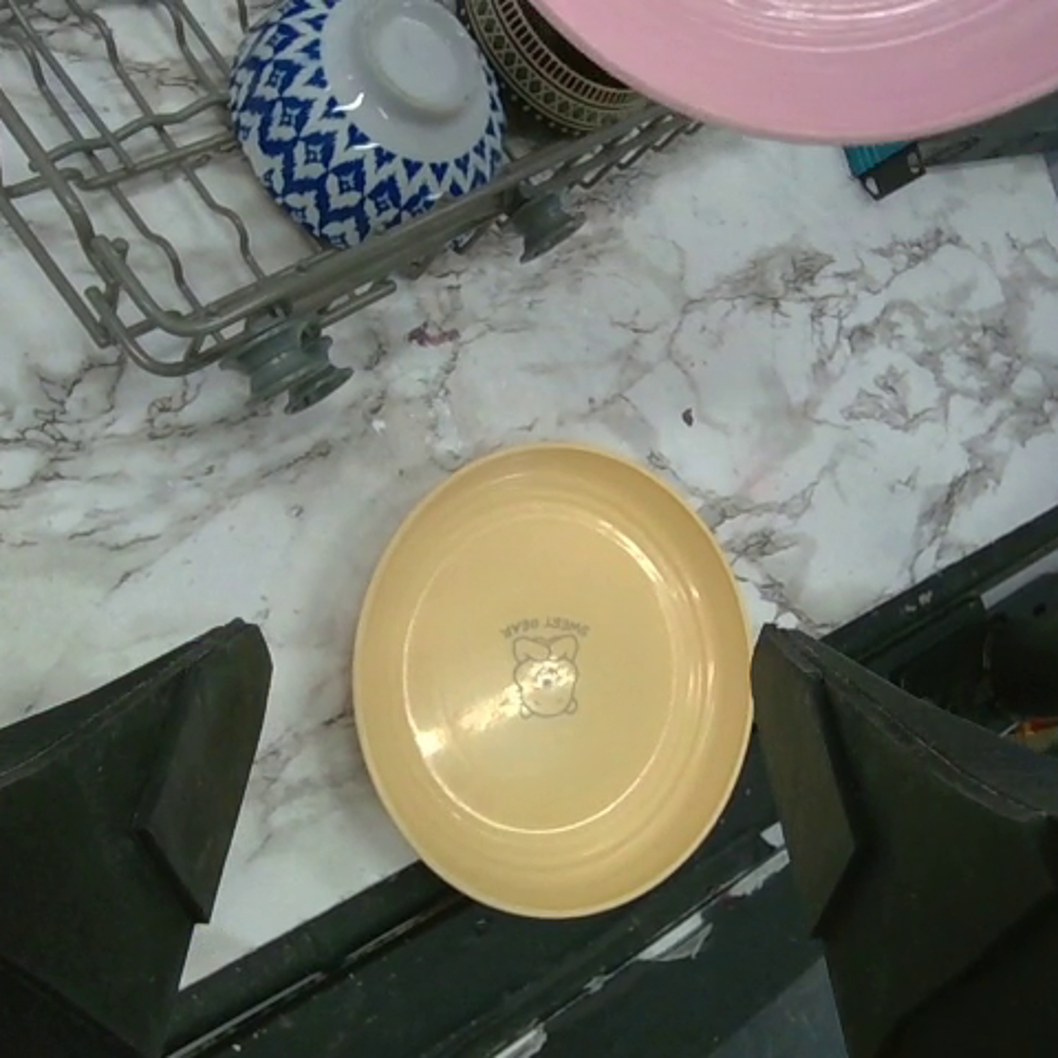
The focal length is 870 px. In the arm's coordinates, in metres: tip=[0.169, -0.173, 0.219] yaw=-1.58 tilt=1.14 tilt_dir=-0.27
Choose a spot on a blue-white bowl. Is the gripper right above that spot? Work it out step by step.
Blue-white bowl: at (366, 100)
Where the gripper would land: (255, 682)
Gap right in the picture ≈ 0.012 m
Gap up in the picture ≈ 0.210 m
Picture right, in the arm's axes = (cos(yaw), sin(yaw)) = (cos(-1.58), sin(-1.58)) = (-0.009, -1.000)
Picture up, in the arm's axes = (-sin(yaw), cos(yaw)) = (1.000, -0.009)
Move = gap right × picture right + gap up × picture up = 0.012 × (-0.009, -1.000) + 0.210 × (1.000, -0.009) = (0.210, -0.014) m
Target = tip + move = (0.169, -0.173) + (0.210, -0.014) = (0.379, -0.187) m
Length of the move = √(0.210² + (-0.014)²) = 0.210 m
Lined up (within 0.02 m)? 0.210 ≥ 0.02, so no
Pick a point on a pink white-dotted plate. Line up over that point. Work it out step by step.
Pink white-dotted plate: at (832, 71)
Where the gripper would land: (255, 682)
Gap right in the picture ≈ 0.075 m
Gap up in the picture ≈ 0.135 m
Picture right, in the arm's axes = (cos(yaw), sin(yaw)) = (cos(-1.58), sin(-1.58)) = (-0.009, -1.000)
Picture up, in the arm's axes = (-sin(yaw), cos(yaw)) = (1.000, -0.009)
Move = gap right × picture right + gap up × picture up = 0.075 × (-0.009, -1.000) + 0.135 × (1.000, -0.009) = (0.134, -0.076) m
Target = tip + move = (0.169, -0.173) + (0.134, -0.076) = (0.303, -0.249) m
Length of the move = √(0.134² + (-0.076)²) = 0.154 m
Lined up already (within 0.02 m)? 0.154 ≥ 0.02, so no
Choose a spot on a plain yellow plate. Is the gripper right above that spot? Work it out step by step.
Plain yellow plate: at (552, 651)
Where the gripper would land: (255, 682)
Gap right in the picture ≈ 0.129 m
Gap up in the picture ≈ 0.016 m
Picture right, in the arm's axes = (cos(yaw), sin(yaw)) = (cos(-1.58), sin(-1.58)) = (-0.009, -1.000)
Picture up, in the arm's axes = (-sin(yaw), cos(yaw)) = (1.000, -0.009)
Move = gap right × picture right + gap up × picture up = 0.129 × (-0.009, -1.000) + 0.016 × (1.000, -0.009) = (0.015, -0.129) m
Target = tip + move = (0.169, -0.173) + (0.015, -0.129) = (0.184, -0.302) m
Length of the move = √(0.015² + (-0.129)²) = 0.130 m
Lined up (within 0.02 m)? 0.130 ≥ 0.02, so no
